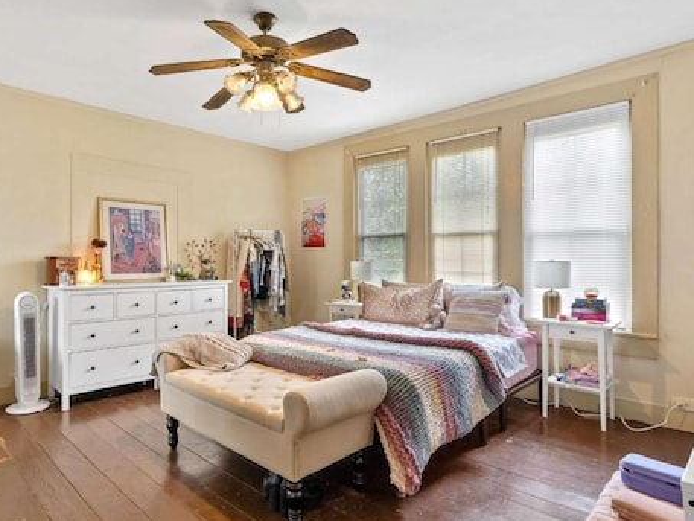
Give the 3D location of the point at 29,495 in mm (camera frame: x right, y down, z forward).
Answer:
(-1588, 1176, 2045)

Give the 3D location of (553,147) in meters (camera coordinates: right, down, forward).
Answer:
(1.68, -0.93, 3.83)

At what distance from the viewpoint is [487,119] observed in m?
4.14

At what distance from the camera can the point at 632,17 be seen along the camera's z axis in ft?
9.30

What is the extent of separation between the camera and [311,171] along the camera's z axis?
558cm

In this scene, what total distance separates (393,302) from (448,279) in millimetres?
727

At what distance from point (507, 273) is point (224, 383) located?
269 centimetres

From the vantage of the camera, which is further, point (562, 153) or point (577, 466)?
point (562, 153)

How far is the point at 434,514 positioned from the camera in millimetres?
2098

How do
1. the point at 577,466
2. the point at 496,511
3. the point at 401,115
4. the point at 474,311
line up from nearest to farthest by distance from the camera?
the point at 496,511
the point at 577,466
the point at 474,311
the point at 401,115

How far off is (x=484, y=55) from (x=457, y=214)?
1.48 m

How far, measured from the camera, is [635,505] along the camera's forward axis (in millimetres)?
1277

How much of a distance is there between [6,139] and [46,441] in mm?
2438

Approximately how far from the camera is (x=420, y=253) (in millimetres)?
4574

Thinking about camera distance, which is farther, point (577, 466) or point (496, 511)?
point (577, 466)

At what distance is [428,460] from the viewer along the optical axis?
2409mm

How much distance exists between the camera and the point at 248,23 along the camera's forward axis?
265 centimetres

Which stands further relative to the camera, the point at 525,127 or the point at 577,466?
the point at 525,127

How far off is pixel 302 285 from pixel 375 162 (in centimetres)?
183

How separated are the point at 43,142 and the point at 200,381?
2758 mm

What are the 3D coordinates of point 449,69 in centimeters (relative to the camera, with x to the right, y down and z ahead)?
(76, -144, 344)

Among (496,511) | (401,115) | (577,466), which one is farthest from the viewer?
(401,115)

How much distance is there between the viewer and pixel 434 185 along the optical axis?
4.48 meters
